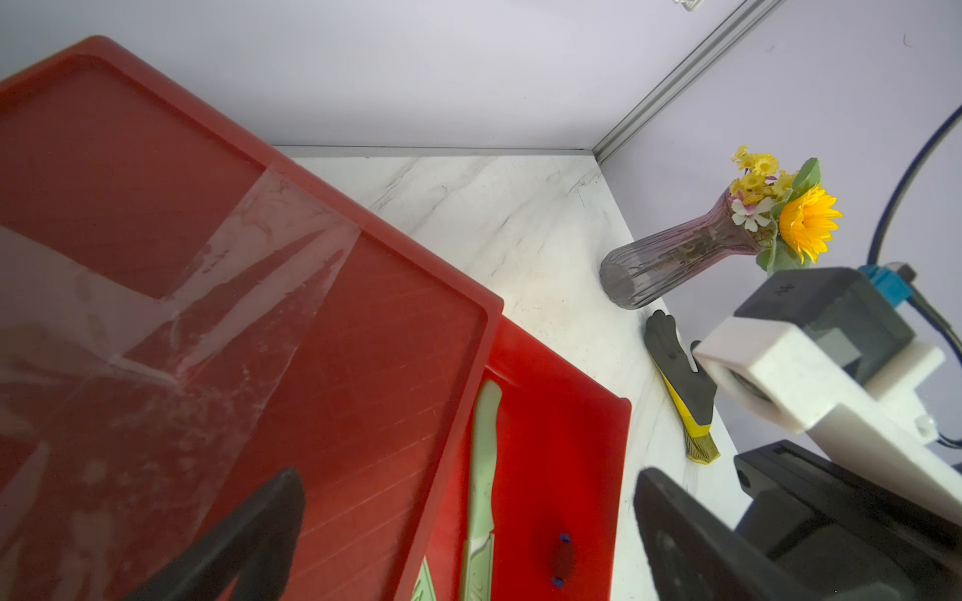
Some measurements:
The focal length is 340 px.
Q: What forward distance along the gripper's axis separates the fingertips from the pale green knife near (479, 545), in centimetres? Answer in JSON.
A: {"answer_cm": 5.9}
